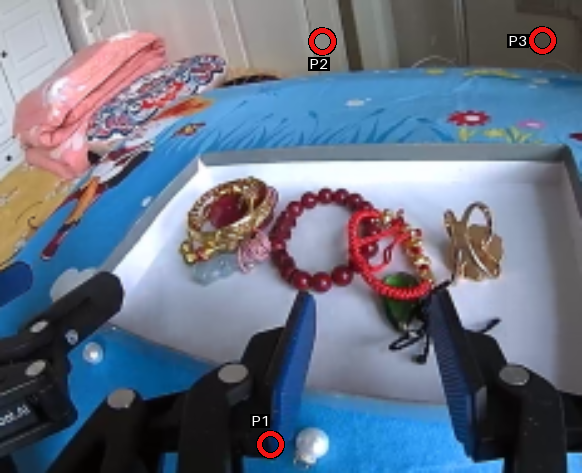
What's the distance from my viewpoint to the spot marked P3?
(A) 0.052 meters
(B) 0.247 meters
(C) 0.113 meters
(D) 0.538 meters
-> D
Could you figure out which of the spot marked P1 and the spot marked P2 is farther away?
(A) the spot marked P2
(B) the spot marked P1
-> A
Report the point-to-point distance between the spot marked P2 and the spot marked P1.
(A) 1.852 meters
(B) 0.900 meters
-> B
